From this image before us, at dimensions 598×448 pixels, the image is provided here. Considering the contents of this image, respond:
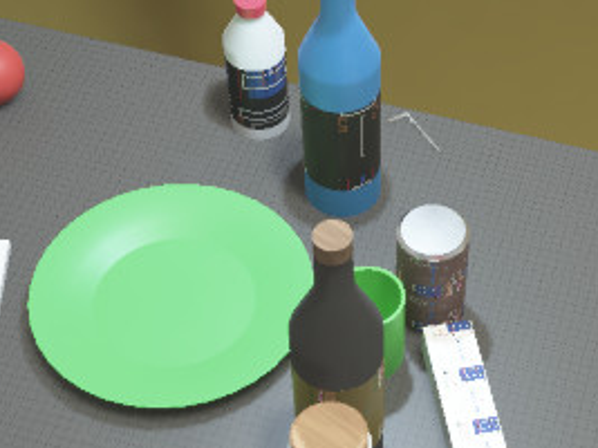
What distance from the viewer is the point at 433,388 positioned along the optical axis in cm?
135.5

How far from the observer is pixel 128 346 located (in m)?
1.41

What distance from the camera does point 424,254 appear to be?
1.31m

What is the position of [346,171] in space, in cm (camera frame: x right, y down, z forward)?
(4.6, -5.1, 145.0)

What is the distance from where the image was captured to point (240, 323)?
4.658 ft

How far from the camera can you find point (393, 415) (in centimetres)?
135.1

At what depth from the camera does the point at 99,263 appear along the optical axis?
1.47m

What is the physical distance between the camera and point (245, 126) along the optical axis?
1.56 meters

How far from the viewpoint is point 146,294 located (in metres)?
1.45

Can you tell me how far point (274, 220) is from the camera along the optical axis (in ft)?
4.85
